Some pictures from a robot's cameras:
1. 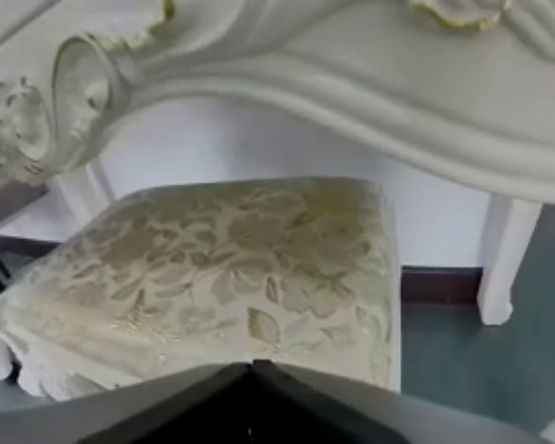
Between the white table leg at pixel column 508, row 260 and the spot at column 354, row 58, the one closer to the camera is the spot at column 354, row 58.
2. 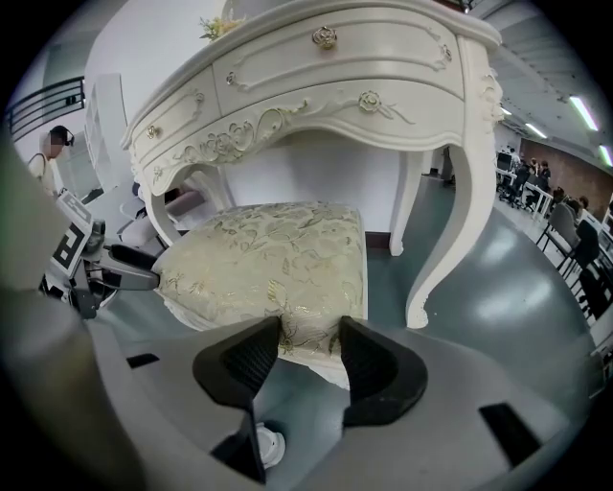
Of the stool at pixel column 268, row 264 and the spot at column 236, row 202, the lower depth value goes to the stool at pixel column 268, row 264.
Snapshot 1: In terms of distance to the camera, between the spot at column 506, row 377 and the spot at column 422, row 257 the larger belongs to the spot at column 422, row 257.
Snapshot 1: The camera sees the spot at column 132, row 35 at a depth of 3.8 inches.
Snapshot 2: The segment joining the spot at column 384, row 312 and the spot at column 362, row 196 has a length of 19.5 inches.
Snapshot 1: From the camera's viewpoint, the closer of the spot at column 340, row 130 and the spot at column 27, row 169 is the spot at column 340, row 130.
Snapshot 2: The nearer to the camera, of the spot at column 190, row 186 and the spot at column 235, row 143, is the spot at column 235, row 143.
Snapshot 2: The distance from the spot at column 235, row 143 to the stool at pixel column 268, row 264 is 9.3 inches.
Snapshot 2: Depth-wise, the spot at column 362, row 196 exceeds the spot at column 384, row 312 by 5.6 inches.
